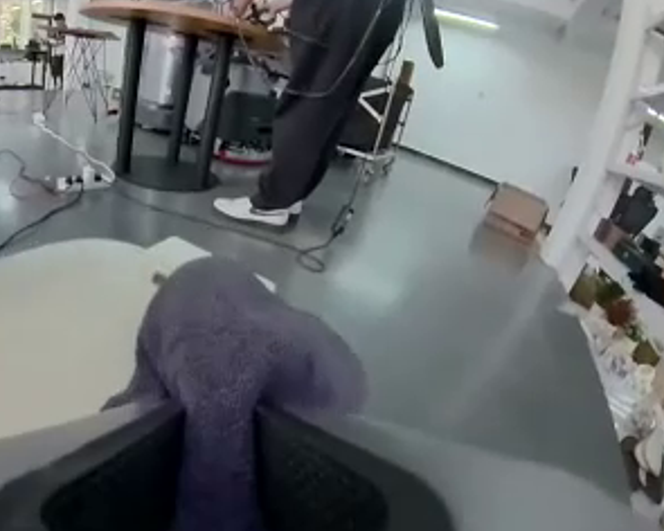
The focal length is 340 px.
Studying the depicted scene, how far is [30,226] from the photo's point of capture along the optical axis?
0.76 metres

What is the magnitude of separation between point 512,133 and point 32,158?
565.9 cm

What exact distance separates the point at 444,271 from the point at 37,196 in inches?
67.53

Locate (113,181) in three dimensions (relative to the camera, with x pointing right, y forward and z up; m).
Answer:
(-0.930, 1.229, 0.368)

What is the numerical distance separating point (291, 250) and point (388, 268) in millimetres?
401

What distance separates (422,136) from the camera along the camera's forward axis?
17.430ft

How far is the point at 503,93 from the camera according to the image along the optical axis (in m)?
4.65

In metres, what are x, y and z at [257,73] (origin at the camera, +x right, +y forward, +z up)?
(-0.395, 1.853, 1.176)

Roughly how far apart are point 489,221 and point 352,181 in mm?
1141

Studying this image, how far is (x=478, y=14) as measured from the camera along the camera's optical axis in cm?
410.7

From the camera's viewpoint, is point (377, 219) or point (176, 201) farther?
point (377, 219)

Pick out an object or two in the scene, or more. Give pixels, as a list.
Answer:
- cloth (226, 358)

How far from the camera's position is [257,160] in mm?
2180

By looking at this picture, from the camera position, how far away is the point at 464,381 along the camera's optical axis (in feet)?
3.07

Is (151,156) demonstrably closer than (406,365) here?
No

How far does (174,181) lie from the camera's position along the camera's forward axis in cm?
147.0

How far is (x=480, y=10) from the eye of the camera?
4.07m

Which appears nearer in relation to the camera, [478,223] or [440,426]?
[440,426]
